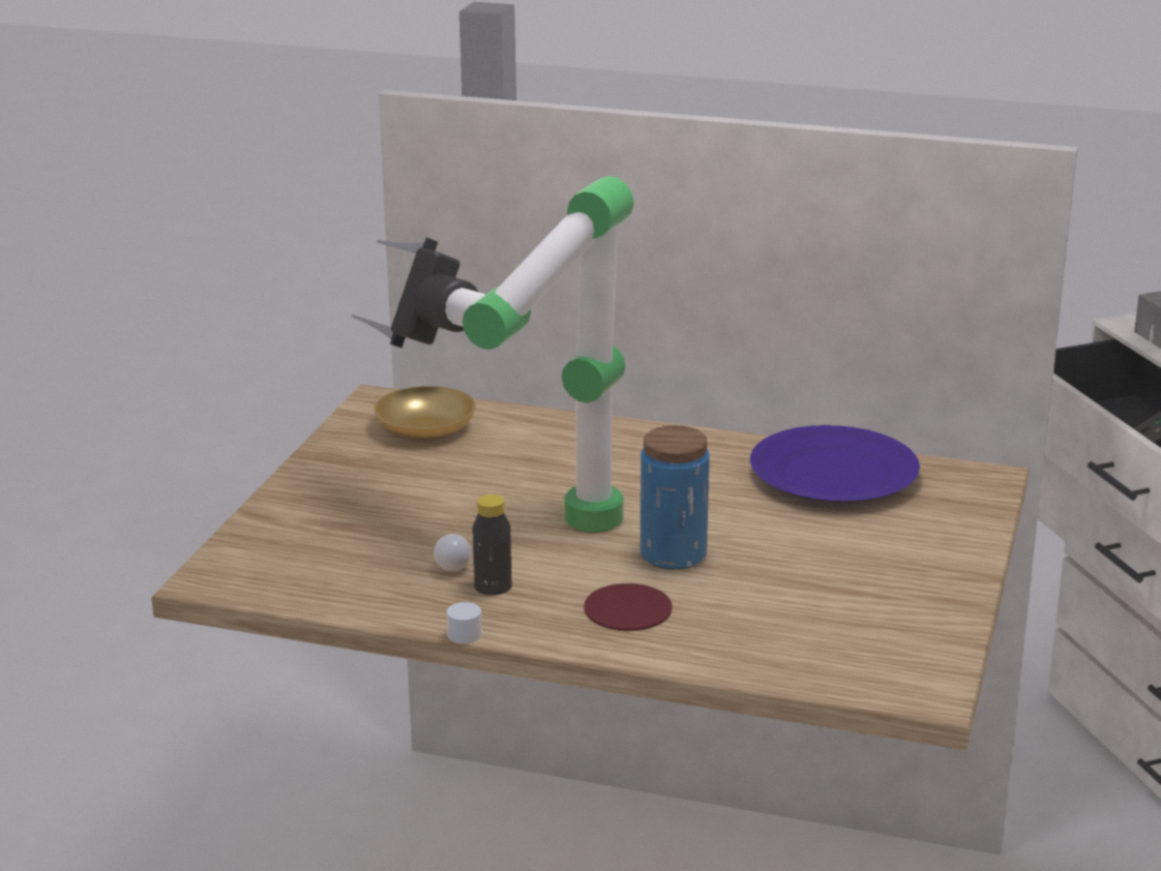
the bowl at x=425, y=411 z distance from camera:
2.7 m
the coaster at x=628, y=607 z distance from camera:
2.2 m
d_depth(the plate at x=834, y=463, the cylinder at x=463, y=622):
0.4 m
